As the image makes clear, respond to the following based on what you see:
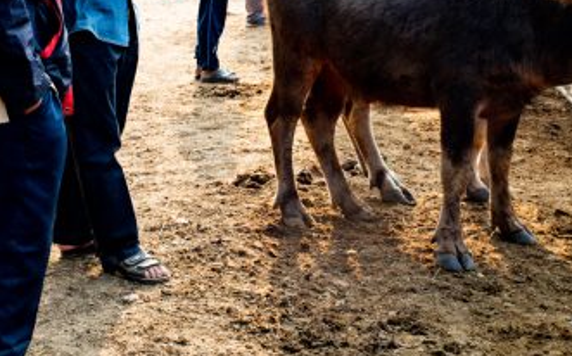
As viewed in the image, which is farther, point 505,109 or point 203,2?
point 203,2

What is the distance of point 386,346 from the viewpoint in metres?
3.98

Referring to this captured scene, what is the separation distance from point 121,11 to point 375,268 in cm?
174

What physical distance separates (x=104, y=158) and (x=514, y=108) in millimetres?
2073

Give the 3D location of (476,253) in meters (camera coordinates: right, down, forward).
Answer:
(0.99, 0.39, 5.06)

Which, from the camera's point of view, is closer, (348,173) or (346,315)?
(346,315)

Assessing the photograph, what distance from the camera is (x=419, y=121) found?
783 centimetres

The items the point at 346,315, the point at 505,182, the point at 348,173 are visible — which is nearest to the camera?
the point at 346,315

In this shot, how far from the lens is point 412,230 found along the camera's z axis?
5363 millimetres

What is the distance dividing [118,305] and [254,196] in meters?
1.70

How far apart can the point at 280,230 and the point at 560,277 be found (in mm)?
1468

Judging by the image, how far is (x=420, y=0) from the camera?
4.94m

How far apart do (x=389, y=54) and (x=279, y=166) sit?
0.90 m

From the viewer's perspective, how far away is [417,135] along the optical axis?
7400 mm

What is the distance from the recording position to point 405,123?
7760mm

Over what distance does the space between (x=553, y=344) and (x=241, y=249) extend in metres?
1.63

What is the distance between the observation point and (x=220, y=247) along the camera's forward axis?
4938 mm

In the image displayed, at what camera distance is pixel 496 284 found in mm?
4667

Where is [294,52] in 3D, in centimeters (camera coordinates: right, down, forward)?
(5, -70, 538)

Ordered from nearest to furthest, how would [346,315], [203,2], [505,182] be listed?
1. [346,315]
2. [505,182]
3. [203,2]

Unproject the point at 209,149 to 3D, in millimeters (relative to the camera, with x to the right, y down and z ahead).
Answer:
(-520, -200, 6729)

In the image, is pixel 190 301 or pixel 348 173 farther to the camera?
pixel 348 173

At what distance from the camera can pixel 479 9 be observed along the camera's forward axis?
4794mm
